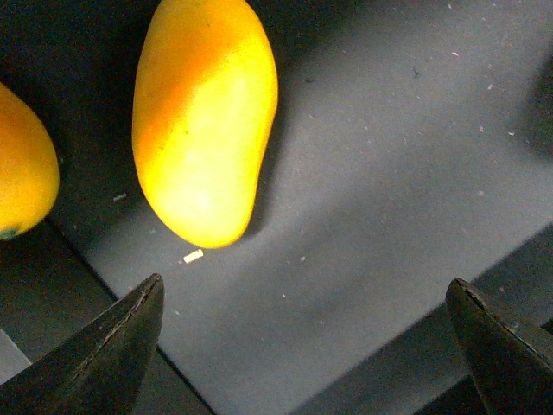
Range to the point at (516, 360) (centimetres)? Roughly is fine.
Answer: around 7 centimetres
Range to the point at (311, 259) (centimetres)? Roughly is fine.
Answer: around 20 centimetres
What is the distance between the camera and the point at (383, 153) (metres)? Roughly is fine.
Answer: around 0.19 metres
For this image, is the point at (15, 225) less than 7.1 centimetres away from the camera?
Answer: nope
